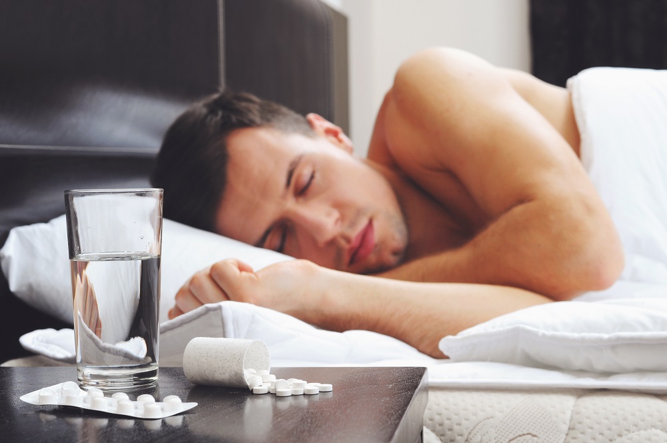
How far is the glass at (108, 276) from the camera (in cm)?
100.1
